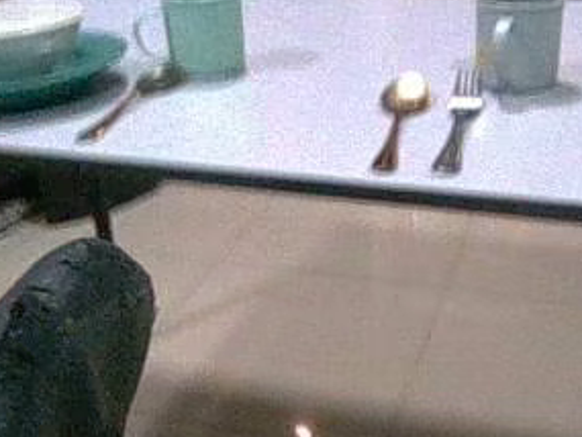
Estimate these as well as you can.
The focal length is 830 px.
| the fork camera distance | 26 inches. |
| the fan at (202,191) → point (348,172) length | Not found. |
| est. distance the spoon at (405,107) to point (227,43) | 8 inches. |
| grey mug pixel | (523,39) |
